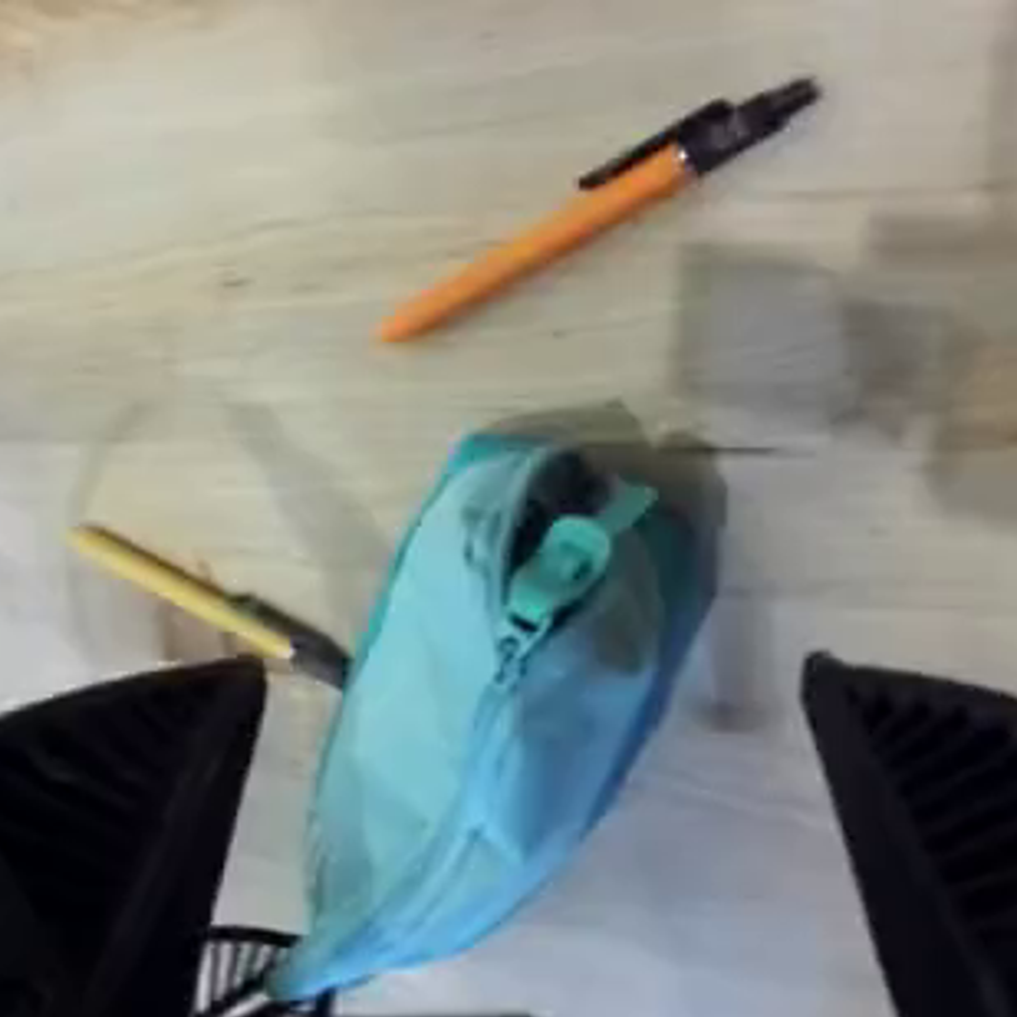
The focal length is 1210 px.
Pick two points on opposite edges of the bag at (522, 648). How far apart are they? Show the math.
True size ≈ 17.8 cm
Edges: (386, 972), (620, 417)
Apparent size = √((620 - 386)² + (972 - 417)²) = 602 px
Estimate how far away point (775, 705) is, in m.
0.354
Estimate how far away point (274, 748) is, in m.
0.477
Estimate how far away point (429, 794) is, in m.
0.344
